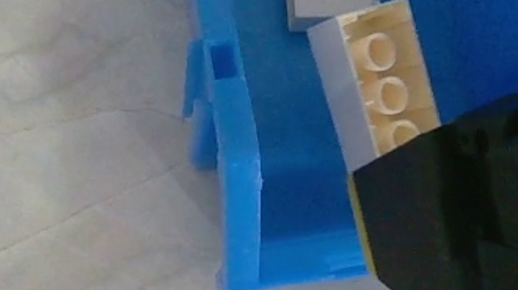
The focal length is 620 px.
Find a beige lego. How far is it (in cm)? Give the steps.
Pixel: (369, 57)
Edges: (327, 98), (426, 70)
Span in the image = √((426 − 327)² + (98 − 70)²) = 103 px
Real span ≈ 3.5 cm
Depth = focal length × real span / span in the image = 620 × 3.5 / 103 = 21.1 cm
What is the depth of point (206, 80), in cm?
19.1
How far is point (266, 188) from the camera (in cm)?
28.8
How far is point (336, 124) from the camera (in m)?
0.23
